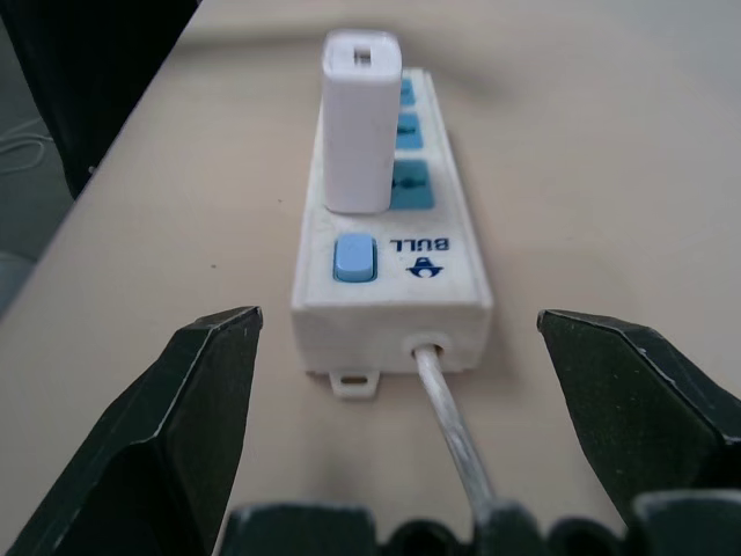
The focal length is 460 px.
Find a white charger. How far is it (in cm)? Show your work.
Pixel: (361, 60)
Edges: (358, 212), (362, 32)
Size in pixels = √((362 - 358)² + (212 - 32)²) = 180 px
Physical size ≈ 5.5 cm
Distance = focal length · physical size / size in pixels = 460 · 5.5 / 180 = 14.1 cm
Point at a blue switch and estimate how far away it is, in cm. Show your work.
Pixel: (353, 249)
Edges: (335, 257), (375, 257)
Size in pixels = 375 - 335 = 40 px
Physical size ≈ 1.2 cm
Distance = focal length · physical size / size in pixels = 460 · 1.2 / 40 = 13.8 cm
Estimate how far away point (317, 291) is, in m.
0.127
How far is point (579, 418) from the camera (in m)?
0.088
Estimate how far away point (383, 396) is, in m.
0.144
